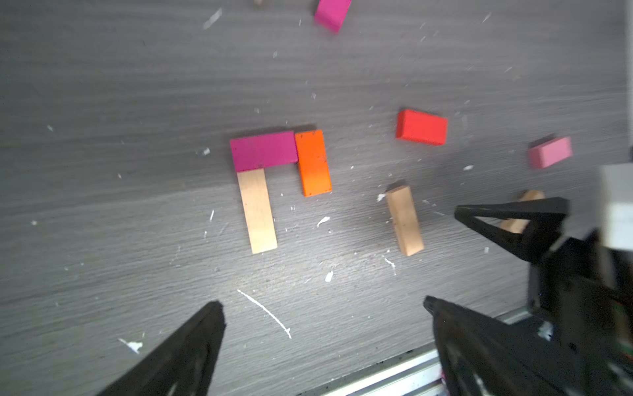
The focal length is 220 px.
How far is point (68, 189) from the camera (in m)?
0.18
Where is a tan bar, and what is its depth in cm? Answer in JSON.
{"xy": [257, 212], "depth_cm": 20.7}
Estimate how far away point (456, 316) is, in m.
0.08
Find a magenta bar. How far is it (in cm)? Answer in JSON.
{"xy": [262, 150], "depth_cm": 20.5}
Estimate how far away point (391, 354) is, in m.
0.27
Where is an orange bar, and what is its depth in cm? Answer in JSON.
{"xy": [313, 163], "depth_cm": 21.9}
